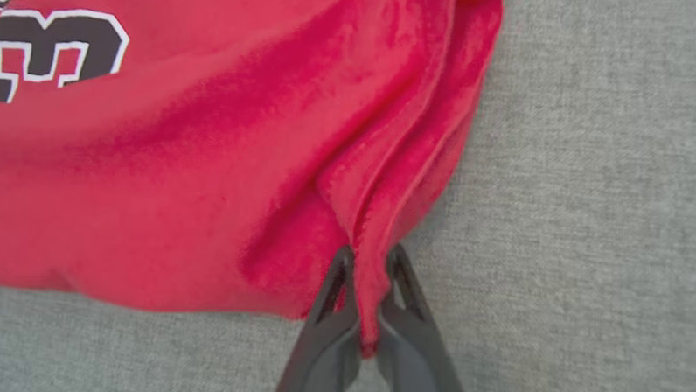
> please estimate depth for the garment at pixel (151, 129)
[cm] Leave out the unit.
13.5
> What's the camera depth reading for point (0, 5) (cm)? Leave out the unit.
17.9
